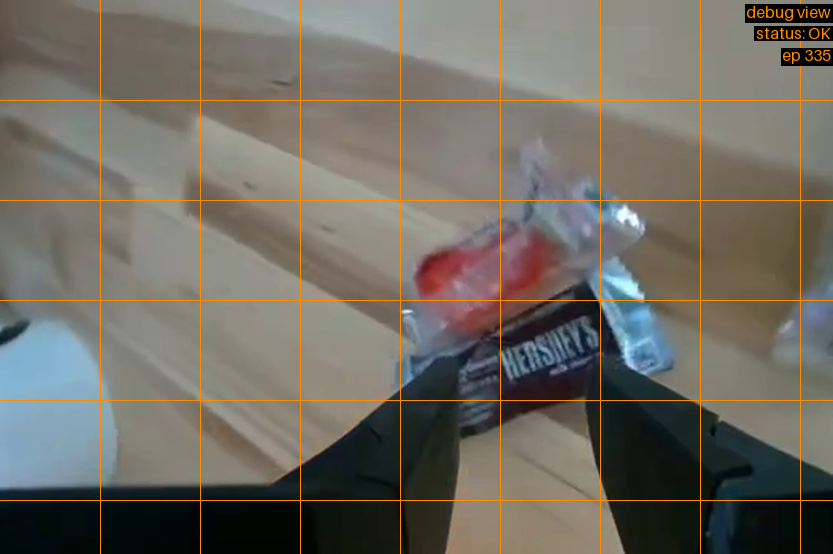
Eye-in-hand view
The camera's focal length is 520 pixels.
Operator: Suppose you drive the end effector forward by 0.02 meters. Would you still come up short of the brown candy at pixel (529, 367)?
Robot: yep
